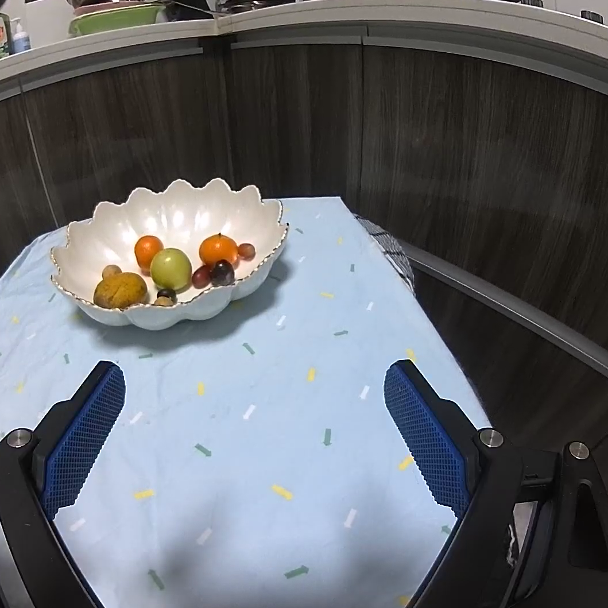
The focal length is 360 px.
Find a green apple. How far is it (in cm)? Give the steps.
Pixel: (170, 267)
Edges: (170, 248), (170, 290)
Apparent span = 290 − 248 = 42 px
Physical span ≈ 4.6 cm
Depth = focal length × physical span / apparent span = 360 × 4.6 / 42 = 39.4 cm
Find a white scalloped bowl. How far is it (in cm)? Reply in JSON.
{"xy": [167, 213], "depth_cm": 50.5}
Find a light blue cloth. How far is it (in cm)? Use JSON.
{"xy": [248, 414], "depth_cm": 26.6}
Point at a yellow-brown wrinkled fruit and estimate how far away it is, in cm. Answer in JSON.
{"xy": [117, 289], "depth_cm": 34.4}
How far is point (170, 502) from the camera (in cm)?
20.3
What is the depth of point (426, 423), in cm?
7.7
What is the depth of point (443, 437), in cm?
6.9
